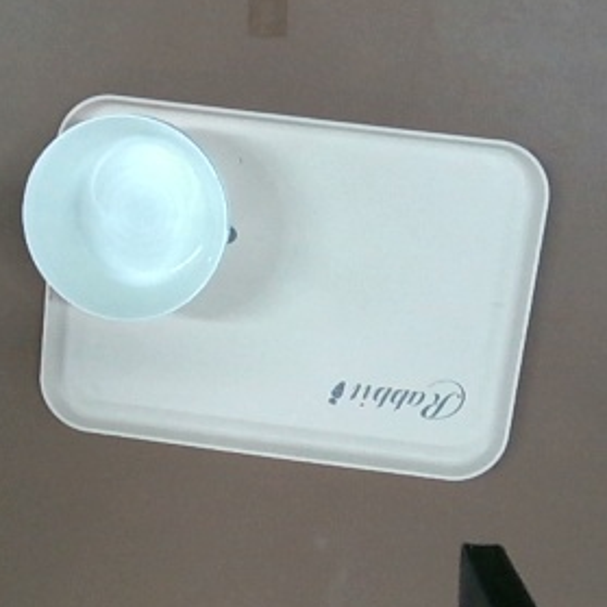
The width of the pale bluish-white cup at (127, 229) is 12 centimetres.
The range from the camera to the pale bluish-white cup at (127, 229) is 53 centimetres.
